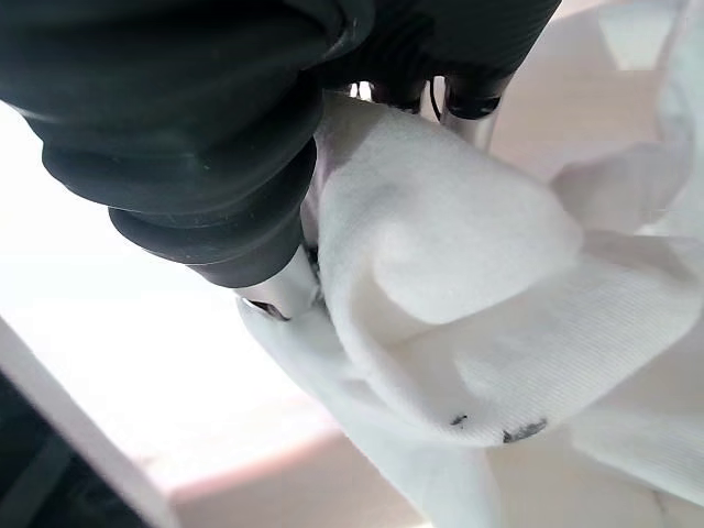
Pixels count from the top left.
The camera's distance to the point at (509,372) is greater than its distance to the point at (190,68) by thirty-four millimetres.
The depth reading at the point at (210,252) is sixty-six millimetres.
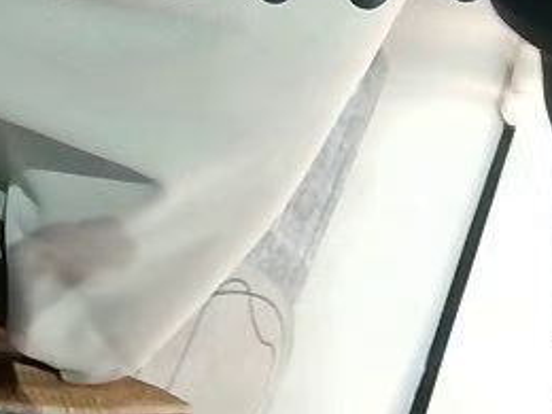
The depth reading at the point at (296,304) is one thousand two hundred eighty-one millimetres.
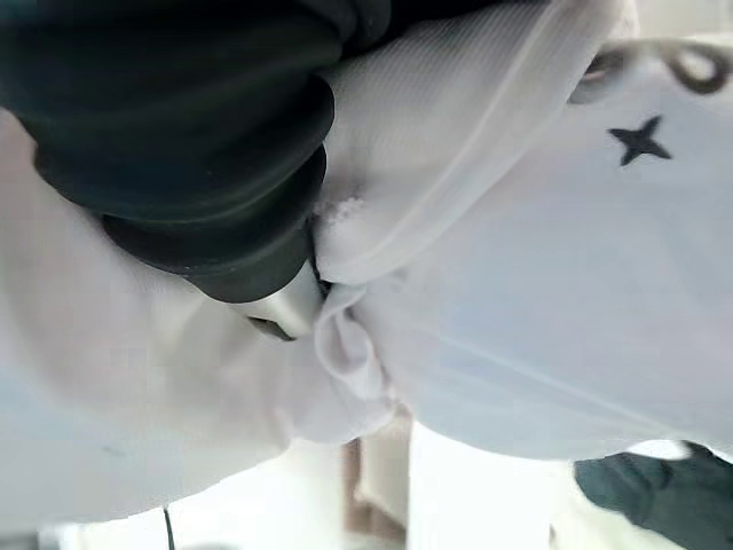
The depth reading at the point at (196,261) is sixty-six millimetres.
